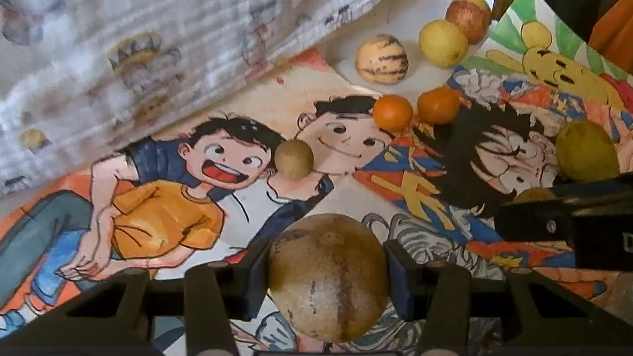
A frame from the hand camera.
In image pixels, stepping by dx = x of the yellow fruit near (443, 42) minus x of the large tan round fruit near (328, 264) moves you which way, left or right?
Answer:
right
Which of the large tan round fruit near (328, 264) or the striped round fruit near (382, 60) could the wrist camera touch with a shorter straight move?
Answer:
the large tan round fruit
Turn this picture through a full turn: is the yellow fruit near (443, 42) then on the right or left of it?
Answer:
right
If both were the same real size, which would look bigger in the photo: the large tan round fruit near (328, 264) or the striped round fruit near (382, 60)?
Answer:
the large tan round fruit
